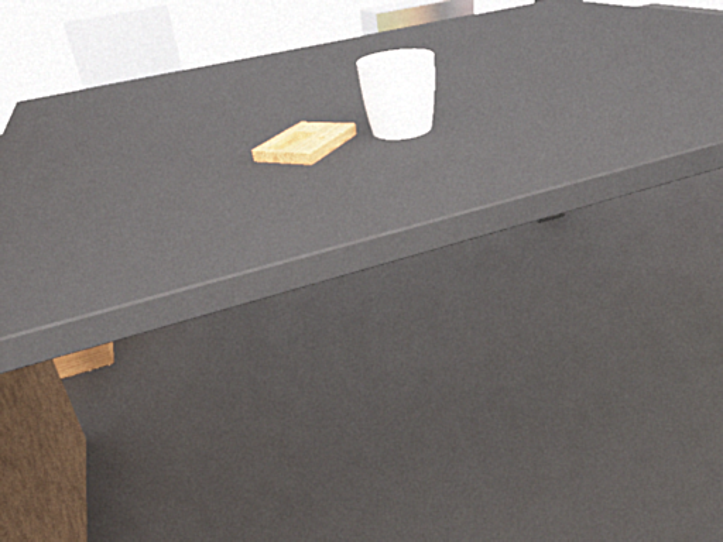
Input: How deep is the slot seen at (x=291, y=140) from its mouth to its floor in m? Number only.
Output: 0.009
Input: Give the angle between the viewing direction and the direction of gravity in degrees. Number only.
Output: 62
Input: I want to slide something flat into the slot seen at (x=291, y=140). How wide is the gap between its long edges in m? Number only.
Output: 0.030
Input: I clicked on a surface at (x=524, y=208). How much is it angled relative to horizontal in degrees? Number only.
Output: 90
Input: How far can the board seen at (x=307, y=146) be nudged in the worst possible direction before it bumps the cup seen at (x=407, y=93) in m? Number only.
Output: 0.019
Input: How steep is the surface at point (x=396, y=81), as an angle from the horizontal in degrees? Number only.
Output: 87
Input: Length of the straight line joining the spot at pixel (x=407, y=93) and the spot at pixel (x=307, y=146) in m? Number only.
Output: 0.129
